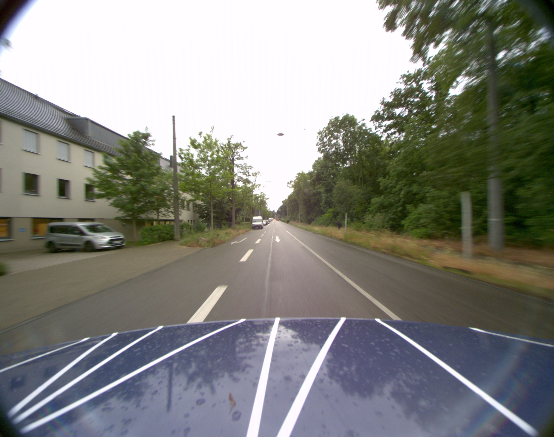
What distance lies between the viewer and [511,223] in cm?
1086

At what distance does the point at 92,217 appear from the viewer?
1628cm

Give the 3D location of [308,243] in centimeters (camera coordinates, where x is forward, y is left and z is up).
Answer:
(1384, -218, -163)

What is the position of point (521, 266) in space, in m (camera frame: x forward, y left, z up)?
(7.31, -9.15, -1.72)

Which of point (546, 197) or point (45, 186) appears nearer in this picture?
point (546, 197)

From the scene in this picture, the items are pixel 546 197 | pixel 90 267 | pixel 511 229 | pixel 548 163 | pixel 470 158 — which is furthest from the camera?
pixel 511 229

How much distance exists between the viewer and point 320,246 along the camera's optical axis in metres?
12.5

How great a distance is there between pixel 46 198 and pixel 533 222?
2891cm

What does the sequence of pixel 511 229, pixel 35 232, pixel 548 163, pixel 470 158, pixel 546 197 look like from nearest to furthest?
pixel 470 158 < pixel 548 163 < pixel 546 197 < pixel 511 229 < pixel 35 232

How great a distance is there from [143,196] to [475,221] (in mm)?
20805

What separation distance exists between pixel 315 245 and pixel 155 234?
11724mm

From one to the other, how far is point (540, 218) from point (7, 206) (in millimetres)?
28360

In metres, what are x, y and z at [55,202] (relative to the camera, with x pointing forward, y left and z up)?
(13.84, 15.86, 1.31)

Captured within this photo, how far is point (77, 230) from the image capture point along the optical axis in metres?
11.4

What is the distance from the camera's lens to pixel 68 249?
37.0 ft

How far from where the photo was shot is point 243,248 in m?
12.0

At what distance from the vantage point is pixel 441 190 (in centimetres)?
659

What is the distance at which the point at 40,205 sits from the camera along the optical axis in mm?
13061

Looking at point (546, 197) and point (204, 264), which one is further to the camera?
point (546, 197)

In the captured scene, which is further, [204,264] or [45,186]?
[45,186]

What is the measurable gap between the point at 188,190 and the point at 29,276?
10.7 metres

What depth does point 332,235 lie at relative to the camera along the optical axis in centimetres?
1750

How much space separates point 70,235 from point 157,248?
4708 millimetres
